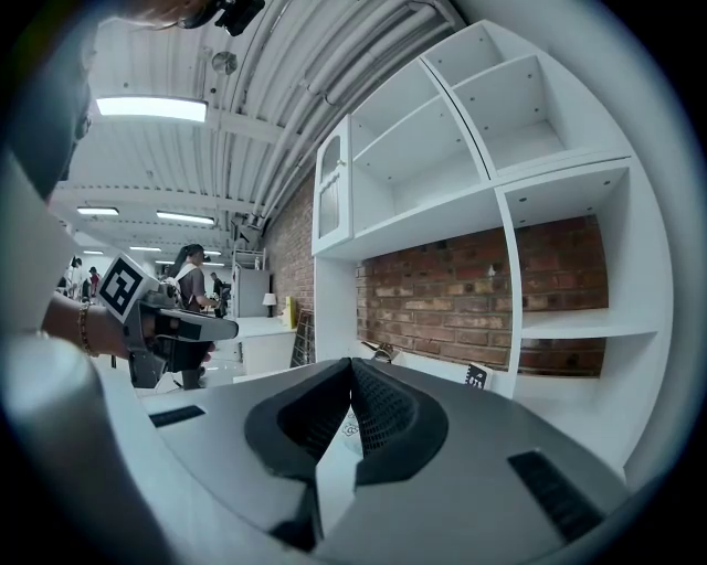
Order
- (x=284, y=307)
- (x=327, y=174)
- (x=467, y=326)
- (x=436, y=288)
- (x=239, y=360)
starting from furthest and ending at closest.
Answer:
1. (x=239, y=360)
2. (x=284, y=307)
3. (x=327, y=174)
4. (x=436, y=288)
5. (x=467, y=326)

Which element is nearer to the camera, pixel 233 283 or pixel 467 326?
pixel 467 326

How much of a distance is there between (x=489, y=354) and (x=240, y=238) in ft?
14.683

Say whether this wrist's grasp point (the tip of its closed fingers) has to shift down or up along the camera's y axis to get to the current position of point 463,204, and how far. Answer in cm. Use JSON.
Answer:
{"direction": "up", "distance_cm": 20.6}

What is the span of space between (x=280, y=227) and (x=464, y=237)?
2.632 metres

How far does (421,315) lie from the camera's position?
656 mm

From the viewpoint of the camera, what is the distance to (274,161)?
1506 mm

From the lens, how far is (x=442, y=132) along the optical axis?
39.8 cm

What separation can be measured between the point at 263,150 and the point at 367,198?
7.020 ft

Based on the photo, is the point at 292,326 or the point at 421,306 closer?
the point at 421,306

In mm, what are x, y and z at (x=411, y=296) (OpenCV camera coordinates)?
(256, 85, 701)

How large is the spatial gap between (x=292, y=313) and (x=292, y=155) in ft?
5.406

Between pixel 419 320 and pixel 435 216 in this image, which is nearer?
pixel 435 216

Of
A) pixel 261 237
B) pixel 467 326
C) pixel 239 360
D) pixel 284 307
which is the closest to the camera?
pixel 467 326

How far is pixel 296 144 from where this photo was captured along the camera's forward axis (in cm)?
132.5

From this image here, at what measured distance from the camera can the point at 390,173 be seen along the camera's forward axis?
0.633 m

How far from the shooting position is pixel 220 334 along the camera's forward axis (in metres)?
0.175

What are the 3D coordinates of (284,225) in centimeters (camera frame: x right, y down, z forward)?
(-102.5, -76.8, 232.0)

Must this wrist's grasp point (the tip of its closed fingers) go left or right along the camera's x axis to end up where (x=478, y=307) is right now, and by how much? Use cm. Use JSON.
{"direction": "right", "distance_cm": 43.7}

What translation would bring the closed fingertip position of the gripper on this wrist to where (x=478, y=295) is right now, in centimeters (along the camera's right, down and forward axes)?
(43.8, 1.0, 38.1)

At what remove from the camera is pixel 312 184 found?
1.643m

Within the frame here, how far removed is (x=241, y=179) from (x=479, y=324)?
10.987ft

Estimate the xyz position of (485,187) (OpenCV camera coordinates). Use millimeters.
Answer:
(242, -164, 233)

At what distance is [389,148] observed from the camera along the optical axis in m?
0.495

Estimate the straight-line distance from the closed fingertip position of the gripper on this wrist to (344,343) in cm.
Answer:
75.9

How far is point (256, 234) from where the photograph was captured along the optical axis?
355.6 centimetres

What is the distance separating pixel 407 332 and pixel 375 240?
440 millimetres
